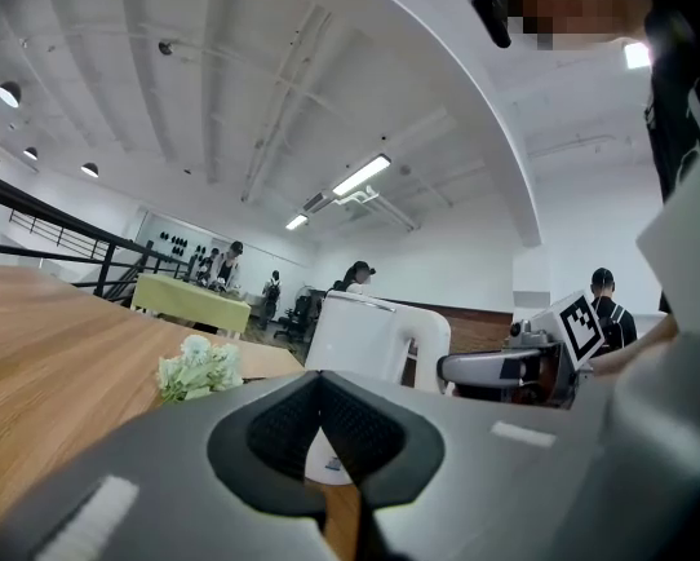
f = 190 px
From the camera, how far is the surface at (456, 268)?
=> 115.9 inches.
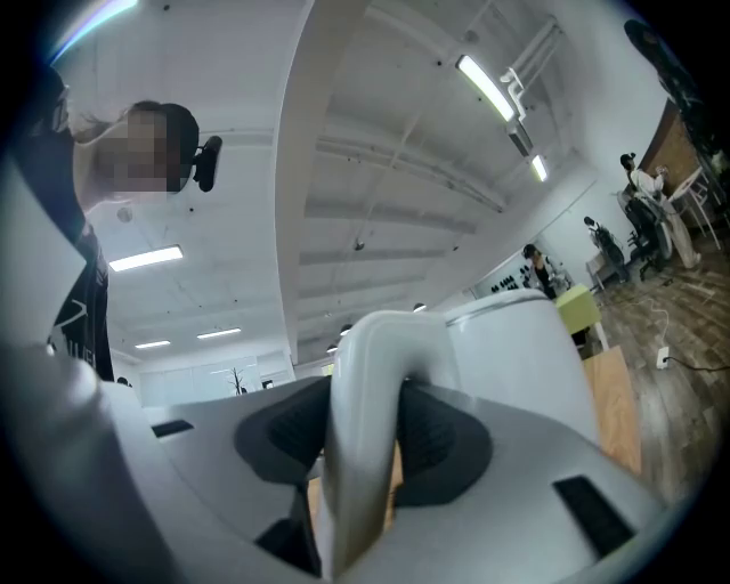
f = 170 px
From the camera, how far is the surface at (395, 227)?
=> 166.9 inches.
